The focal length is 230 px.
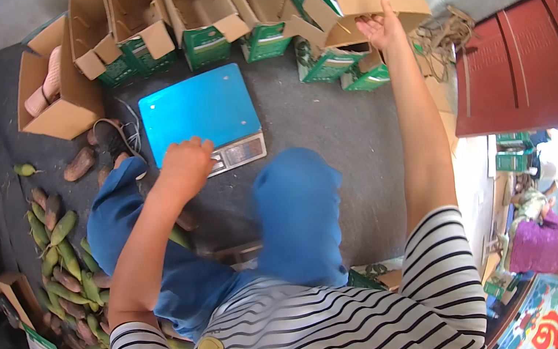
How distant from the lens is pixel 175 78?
684 millimetres

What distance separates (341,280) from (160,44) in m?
0.720

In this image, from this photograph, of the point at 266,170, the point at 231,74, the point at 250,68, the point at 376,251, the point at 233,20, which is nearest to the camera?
the point at 266,170

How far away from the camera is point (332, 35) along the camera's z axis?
19.44 inches

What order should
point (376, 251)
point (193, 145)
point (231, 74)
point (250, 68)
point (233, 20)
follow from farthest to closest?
point (376, 251) → point (250, 68) → point (231, 74) → point (233, 20) → point (193, 145)

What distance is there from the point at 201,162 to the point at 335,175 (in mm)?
209

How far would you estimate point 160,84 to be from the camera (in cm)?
67.9

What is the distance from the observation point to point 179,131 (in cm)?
59.1

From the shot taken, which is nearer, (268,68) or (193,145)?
(193,145)

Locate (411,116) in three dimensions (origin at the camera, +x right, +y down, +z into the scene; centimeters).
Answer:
(20.0, -8.3, 28.8)

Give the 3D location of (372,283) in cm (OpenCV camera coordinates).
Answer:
(33.1, 39.5, 68.7)

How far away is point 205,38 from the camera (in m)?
0.503

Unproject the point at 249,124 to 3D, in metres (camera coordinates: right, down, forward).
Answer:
(-0.085, -0.143, 0.632)

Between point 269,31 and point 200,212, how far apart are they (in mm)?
595

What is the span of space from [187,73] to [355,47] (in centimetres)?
55.9

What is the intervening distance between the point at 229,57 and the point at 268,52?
0.470 ft

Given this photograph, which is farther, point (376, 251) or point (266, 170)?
point (376, 251)

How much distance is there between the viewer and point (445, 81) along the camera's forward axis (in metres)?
0.972

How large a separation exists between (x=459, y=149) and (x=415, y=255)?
1.207 metres

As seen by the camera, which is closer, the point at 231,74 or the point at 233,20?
the point at 233,20

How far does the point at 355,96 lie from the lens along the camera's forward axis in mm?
809

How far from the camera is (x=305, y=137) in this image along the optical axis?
2.576ft

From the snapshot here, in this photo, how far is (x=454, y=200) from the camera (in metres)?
0.250
